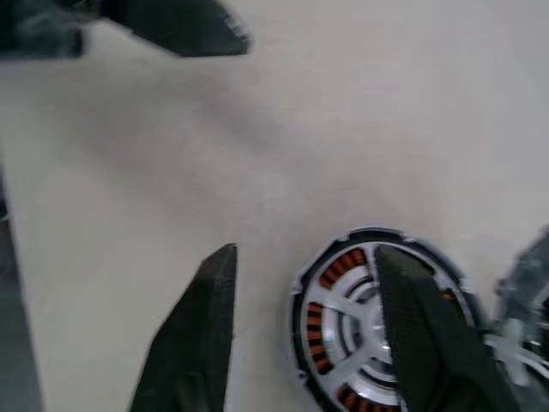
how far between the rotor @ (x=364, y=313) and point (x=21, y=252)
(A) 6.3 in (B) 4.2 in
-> A
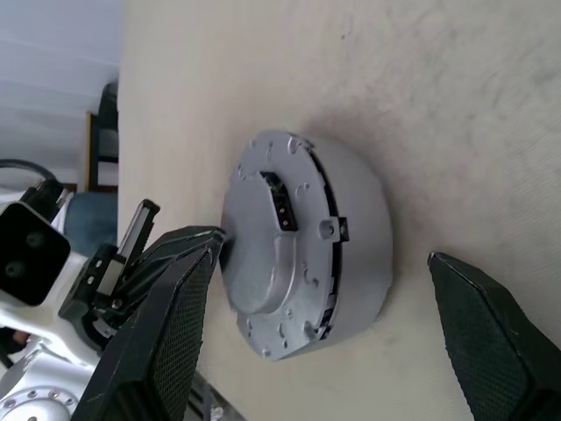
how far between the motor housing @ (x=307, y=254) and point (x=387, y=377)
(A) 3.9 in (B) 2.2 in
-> B
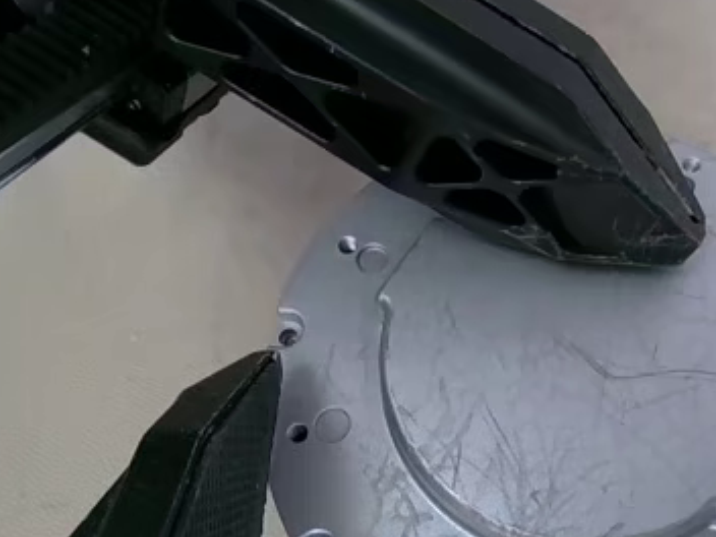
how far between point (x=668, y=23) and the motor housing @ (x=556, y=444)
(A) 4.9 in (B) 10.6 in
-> A
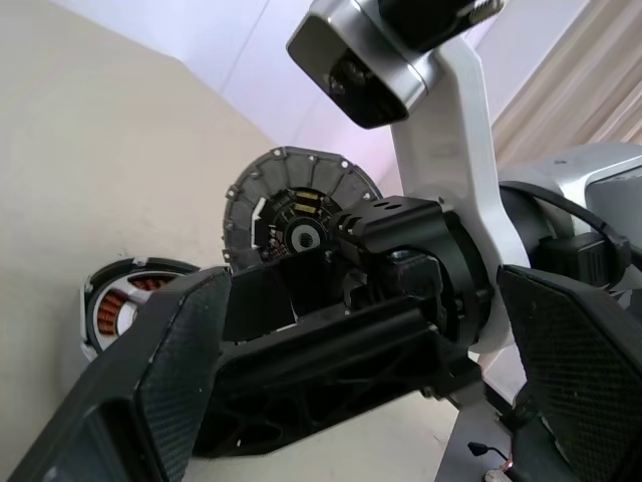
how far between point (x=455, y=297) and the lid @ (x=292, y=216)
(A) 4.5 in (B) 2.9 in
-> B
